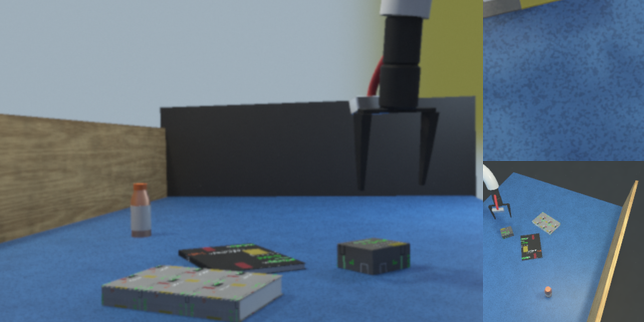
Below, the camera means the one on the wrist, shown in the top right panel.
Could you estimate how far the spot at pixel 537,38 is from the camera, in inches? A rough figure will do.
about 10 inches
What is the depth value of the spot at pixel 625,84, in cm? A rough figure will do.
about 27 centimeters
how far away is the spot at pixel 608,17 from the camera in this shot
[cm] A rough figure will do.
about 25 centimeters
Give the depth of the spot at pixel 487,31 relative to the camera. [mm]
about 233 millimeters
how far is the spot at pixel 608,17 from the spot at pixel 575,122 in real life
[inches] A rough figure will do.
about 3 inches
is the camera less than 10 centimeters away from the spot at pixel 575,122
no
